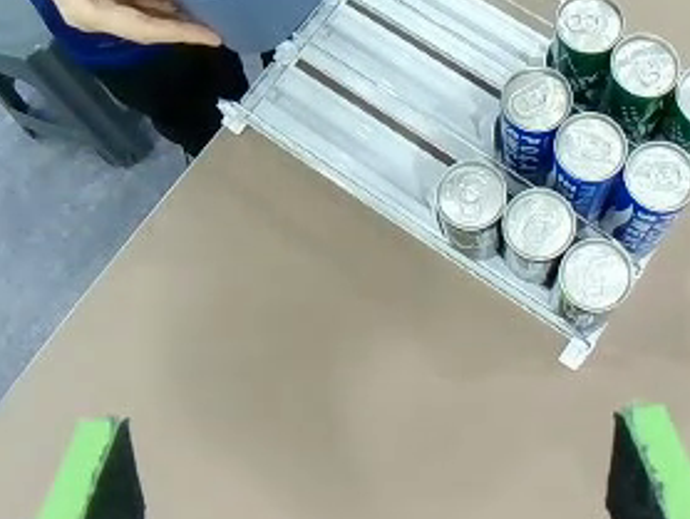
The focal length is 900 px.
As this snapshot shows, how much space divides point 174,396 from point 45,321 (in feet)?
3.584

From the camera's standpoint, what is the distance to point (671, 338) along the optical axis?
70.2cm

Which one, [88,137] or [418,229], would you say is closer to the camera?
[418,229]

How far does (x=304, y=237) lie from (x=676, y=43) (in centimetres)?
37.7

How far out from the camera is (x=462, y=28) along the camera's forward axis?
783 millimetres

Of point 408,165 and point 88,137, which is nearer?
point 408,165

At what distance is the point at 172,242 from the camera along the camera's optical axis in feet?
2.587

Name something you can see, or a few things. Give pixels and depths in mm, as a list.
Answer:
- dispenser (378,70): 787 mm

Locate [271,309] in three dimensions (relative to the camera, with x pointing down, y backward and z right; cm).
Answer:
(4.3, -76.1, -6.2)

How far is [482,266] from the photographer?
727mm

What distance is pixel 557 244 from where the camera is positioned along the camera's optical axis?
0.608 meters

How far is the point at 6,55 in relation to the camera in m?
1.424

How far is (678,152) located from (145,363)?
0.474 metres

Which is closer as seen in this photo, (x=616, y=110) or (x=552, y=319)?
(x=616, y=110)

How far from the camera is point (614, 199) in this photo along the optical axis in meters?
0.628

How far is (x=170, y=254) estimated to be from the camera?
78.7cm

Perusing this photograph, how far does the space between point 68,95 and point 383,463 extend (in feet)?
3.485

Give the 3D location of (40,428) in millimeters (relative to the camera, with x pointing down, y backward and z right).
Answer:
(157, -770, -274)
